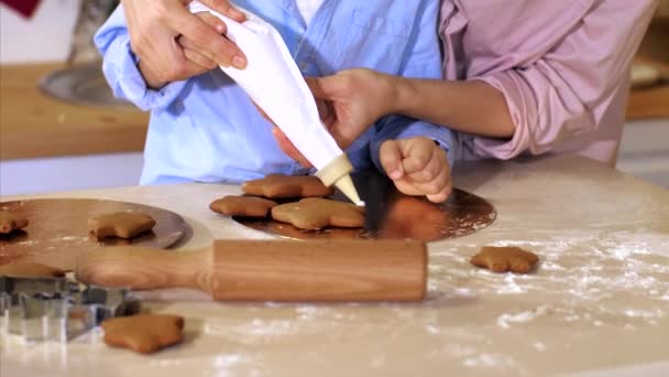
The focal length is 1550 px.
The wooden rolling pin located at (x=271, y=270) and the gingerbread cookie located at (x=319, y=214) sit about 0.6 ft from each other.
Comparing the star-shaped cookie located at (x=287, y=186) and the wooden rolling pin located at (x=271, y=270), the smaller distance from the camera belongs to the wooden rolling pin.
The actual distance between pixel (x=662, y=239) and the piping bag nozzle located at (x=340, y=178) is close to 1.0 ft.
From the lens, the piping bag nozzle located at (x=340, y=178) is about 4.6 ft away.
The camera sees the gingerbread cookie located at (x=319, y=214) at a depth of 4.5 ft.
